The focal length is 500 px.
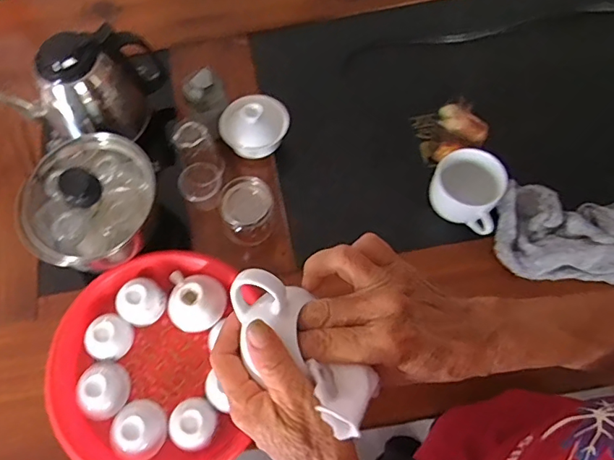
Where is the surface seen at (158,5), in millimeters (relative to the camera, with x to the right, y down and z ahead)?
(-249, -376, 818)

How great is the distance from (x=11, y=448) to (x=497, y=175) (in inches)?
24.76

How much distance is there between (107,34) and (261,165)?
25.1 centimetres

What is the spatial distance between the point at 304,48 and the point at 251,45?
9.0 cm

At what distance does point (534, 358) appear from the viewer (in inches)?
12.81

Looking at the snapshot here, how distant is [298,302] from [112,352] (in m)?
0.327

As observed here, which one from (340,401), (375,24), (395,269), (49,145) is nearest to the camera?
(340,401)

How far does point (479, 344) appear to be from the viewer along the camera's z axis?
31.8 centimetres

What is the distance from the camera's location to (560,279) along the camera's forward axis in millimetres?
597

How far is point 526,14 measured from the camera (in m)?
0.771

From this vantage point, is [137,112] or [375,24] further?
[375,24]

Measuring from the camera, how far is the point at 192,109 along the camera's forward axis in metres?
0.635

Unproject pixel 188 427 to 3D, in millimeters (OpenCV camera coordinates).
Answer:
(-125, 208, 510)

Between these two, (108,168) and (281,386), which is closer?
(281,386)

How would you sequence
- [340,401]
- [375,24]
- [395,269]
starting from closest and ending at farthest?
[340,401] < [395,269] < [375,24]

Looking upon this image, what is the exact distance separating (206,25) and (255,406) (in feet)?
2.363

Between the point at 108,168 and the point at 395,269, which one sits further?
the point at 108,168

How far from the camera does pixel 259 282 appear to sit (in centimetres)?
30.4

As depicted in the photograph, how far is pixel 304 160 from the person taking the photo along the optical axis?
2.384 ft

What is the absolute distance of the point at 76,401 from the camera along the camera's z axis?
52.5 centimetres

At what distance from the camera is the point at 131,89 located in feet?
2.107

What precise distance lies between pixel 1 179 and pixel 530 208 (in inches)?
27.60

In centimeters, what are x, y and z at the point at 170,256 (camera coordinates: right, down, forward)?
(-16.5, 3.2, 58.5)
